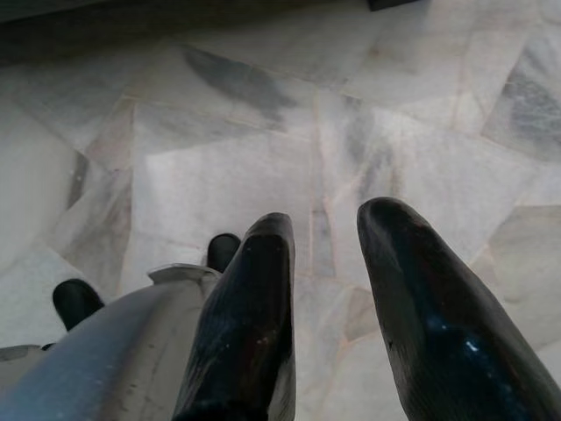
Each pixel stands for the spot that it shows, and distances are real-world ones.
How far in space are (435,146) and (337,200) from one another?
0.213 meters

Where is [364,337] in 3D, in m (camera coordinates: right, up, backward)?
(0.154, -0.240, -0.642)

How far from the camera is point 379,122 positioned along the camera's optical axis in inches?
25.72

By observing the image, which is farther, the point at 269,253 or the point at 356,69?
the point at 356,69

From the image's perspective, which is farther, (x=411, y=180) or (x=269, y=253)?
(x=411, y=180)

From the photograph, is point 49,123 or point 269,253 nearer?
point 269,253

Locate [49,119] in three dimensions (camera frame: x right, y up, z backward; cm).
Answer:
(-41.5, 15.5, -63.4)

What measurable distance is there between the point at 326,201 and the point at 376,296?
0.563 m

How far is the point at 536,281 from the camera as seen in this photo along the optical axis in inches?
26.12

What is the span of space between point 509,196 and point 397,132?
0.248 metres

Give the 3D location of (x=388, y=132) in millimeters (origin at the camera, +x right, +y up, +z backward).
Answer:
(202, 136, -654)

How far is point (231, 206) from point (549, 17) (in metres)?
0.701

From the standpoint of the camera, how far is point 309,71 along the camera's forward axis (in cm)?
64.9

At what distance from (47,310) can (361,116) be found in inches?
26.23

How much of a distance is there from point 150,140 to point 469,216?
1.989ft

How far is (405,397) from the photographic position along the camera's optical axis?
0.072 meters

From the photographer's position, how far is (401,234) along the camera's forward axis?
74 mm

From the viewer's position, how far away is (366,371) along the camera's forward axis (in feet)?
2.110

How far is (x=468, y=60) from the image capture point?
66.4 cm

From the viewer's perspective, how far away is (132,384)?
5.53 inches

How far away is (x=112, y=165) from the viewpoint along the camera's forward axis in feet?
2.074
